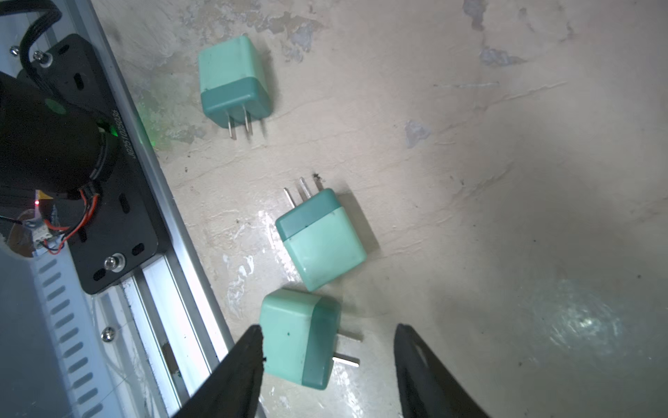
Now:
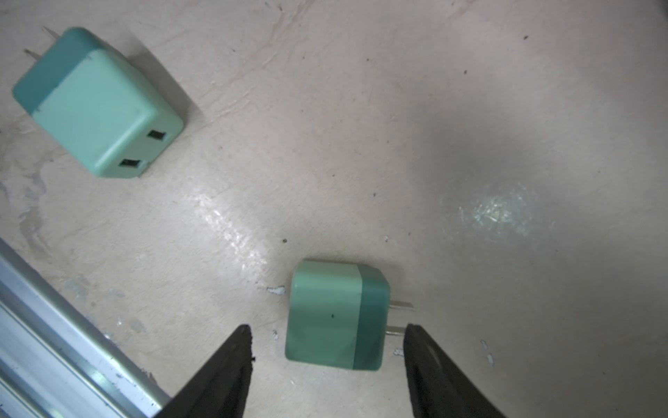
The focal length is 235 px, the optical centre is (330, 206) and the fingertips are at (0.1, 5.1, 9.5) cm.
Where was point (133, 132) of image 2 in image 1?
[347, 270]
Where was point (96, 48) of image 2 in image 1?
[338, 207]
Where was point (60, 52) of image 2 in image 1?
[315, 205]
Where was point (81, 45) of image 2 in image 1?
[329, 203]
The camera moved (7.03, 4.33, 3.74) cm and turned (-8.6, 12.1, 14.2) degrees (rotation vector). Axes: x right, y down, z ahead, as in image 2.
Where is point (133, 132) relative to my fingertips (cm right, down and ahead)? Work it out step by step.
Same point in image 1: (347, 270)
Lens distortion: small
With the camera's turn undone = (347, 270) rotated by (8.6, -12.1, -14.2) degrees = (308, 234)
Shift in x = 308 - 133 = 175 px
Pixels from centre = 308 - 330 = -22 px
Depth = (focal length * move right - pixels from centre * move ahead) / shift = (235 * 7.03 - (-22) * 3.74) / 175 = (1652.05 - (-82.28)) / 175 = 1734.33 / 175 = 9.9 cm
Right of the camera ≈ -8.3 cm
Down from the camera ≈ -2.9 cm
From the fingertips = (right, down, depth) - fingertips = (-8.3, -2.9, 9.9) - (0.1, 5.1, 9.5) = (-8.4, -8.0, 0.4) cm
Between the fingers? no
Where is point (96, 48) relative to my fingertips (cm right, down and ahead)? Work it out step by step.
Same point in image 1: (338, 207)
Lens distortion: small
With the camera's turn undone = (338, 207) rotated by (8.6, -12.1, -14.2) degrees = (284, 176)
Shift in x = 284 - 96 = 188 px
Pixels from centre = 284 - 330 = -46 px
Depth = (focal length * move right - pixels from centre * move ahead) / shift = (235 * 7.03 - (-46) * 3.74) / 188 = (1652.05 - (-172.04)) / 188 = 1824.09 / 188 = 9.7 cm
Right of the camera ≈ -9.7 cm
Down from the camera ≈ -6.1 cm
From the fingertips = (right, down, depth) - fingertips = (-9.7, -6.1, 9.7) - (0.1, 5.1, 9.5) = (-9.8, -11.2, 0.2) cm
Between the fingers? no
